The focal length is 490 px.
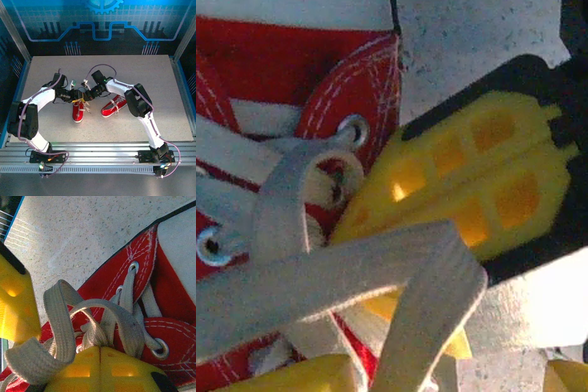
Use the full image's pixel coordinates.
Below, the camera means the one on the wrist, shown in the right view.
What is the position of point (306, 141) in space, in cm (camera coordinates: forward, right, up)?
(11.5, -1.9, 1.2)

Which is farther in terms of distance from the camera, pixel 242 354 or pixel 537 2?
pixel 537 2

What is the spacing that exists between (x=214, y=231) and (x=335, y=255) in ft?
0.121

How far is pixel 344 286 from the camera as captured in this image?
0.089 metres

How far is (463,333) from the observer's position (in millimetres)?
107

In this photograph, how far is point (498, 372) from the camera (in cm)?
22.7

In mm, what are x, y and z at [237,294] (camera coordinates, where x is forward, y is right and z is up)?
(90, -27, -17)

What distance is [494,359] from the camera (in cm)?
22.3

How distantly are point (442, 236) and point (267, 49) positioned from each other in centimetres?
5.5

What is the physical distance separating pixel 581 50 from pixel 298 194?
81mm

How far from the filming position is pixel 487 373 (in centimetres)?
22.2

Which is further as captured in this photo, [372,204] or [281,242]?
[372,204]

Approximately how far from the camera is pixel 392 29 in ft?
0.399

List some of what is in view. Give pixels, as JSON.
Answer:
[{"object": "white lace", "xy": [327, 281]}]

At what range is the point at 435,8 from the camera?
17.8 centimetres

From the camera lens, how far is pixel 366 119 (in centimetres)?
12.5

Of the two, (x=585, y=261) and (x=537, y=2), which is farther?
(x=537, y=2)
